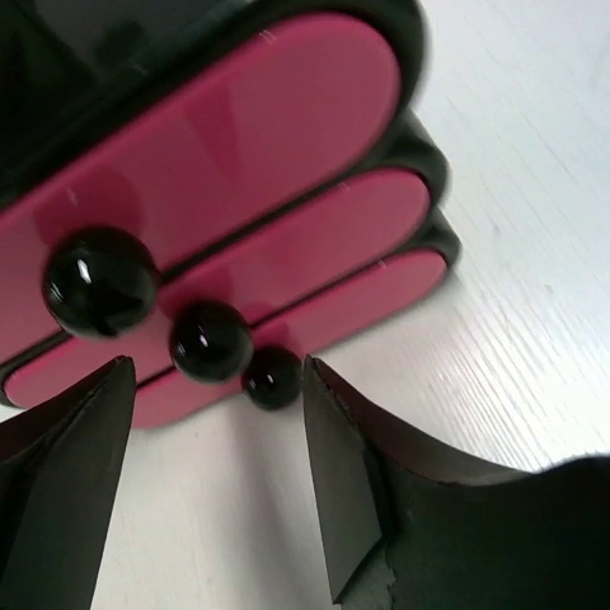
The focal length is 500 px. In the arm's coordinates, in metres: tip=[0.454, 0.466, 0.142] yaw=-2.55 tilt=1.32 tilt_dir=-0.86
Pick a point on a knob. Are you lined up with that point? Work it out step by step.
Knob: at (102, 278)
Where the gripper would land, going straight down: (323, 430)
Error right in the picture ≈ -0.009 m
Error up in the picture ≈ 0.011 m
Picture right, in the arm's axes = (cos(yaw), sin(yaw)) = (cos(-2.55), sin(-2.55)) = (-0.830, -0.558)
Picture up, in the arm's axes = (-sin(yaw), cos(yaw)) = (0.558, -0.830)
Move = error right × picture right + error up × picture up = -0.009 × (-0.830, -0.558) + 0.011 × (0.558, -0.830) = (0.014, -0.004) m
Target = tip + move = (0.454, 0.466) + (0.014, -0.004) = (0.468, 0.462) m
Length of the move = √(0.014² + (-0.004)²) = 0.015 m
Lined up (within 0.02 m)? 0.015 < 0.02, so yes
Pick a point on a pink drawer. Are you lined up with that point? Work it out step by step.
Pink drawer: at (285, 113)
Where the gripper would land, going straight down: (323, 430)
Error right in the picture ≈ 0.038 m (measured parallel to the ground, though from here the point appears left of the landing spot)
Error up in the picture ≈ 0.047 m
Picture right, in the arm's axes = (cos(yaw), sin(yaw)) = (cos(-2.55), sin(-2.55)) = (-0.830, -0.558)
Picture up, in the arm's axes = (-sin(yaw), cos(yaw)) = (0.558, -0.830)
Move = error right × picture right + error up × picture up = 0.038 × (-0.830, -0.558) + 0.047 × (0.558, -0.830) = (-0.005, -0.060) m
Target = tip + move = (0.454, 0.466) + (-0.005, -0.060) = (0.449, 0.406) m
Length of the move = √((-0.005)² + (-0.060)²) = 0.060 m
Lined up (within 0.02 m)? 0.060 ≥ 0.02, so no
